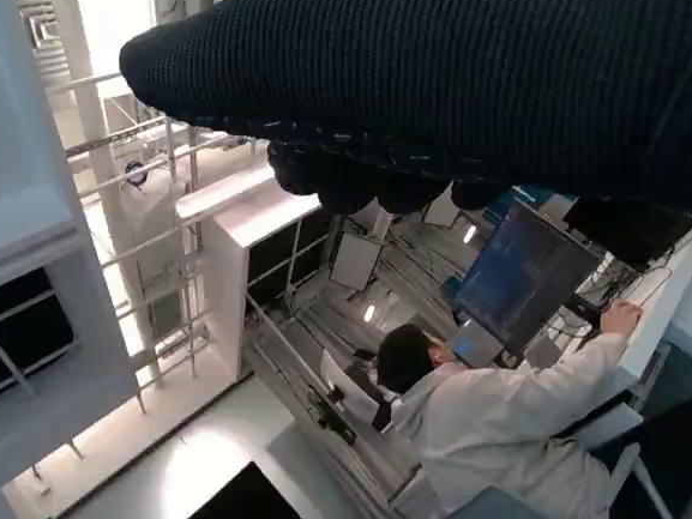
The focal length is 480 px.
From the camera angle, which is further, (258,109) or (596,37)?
(258,109)

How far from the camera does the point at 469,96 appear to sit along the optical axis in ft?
0.202

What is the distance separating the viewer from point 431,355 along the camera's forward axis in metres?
1.327

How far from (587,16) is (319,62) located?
0.034m

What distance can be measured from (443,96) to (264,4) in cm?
3.1

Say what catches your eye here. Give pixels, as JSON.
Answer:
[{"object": "white coat", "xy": [504, 428]}]

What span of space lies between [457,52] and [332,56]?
1.7 centimetres

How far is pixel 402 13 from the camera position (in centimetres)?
6.3

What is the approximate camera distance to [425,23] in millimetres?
61

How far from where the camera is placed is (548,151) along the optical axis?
2.39 inches

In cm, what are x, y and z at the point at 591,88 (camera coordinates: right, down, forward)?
(2.8, -2.0, 5.5)

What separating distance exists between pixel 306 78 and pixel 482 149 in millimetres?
27

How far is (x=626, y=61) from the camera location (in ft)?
0.172

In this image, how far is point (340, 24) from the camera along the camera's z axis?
6.5cm

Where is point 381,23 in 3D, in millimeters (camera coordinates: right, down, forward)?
(5, -31, 63)

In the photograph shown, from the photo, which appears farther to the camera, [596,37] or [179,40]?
[179,40]

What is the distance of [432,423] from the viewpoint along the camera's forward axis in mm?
1174
